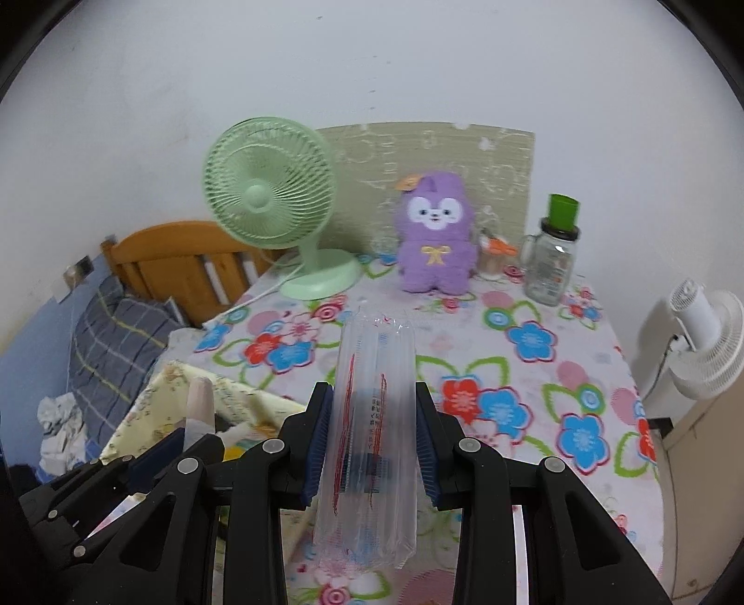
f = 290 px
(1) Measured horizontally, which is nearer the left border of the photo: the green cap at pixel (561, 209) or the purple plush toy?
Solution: the purple plush toy
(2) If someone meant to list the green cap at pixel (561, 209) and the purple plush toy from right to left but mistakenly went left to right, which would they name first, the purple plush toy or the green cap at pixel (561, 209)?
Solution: the purple plush toy
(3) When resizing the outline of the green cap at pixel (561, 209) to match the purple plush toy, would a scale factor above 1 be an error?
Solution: no
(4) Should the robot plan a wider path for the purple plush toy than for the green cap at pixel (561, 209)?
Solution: yes
